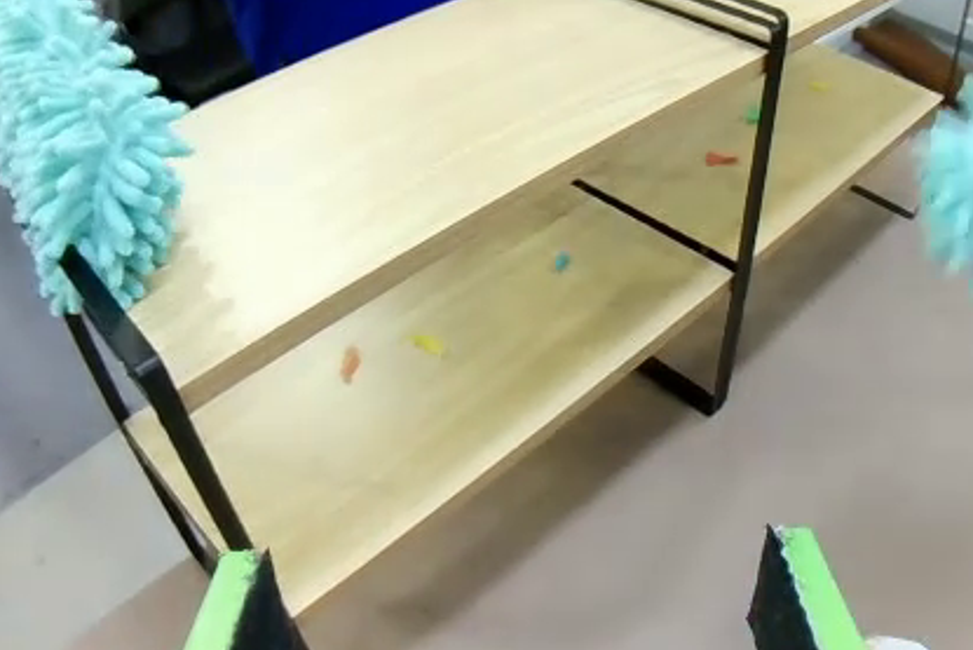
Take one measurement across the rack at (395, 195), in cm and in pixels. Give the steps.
Physical span ≈ 27.7 cm
Edge pixels: (461, 0), (642, 371)
Span in pixels = √((642 − 461)² + (371 − 0)²) = 413 px
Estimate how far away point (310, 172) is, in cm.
40.5
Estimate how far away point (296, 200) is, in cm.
38.9
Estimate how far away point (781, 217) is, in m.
0.658
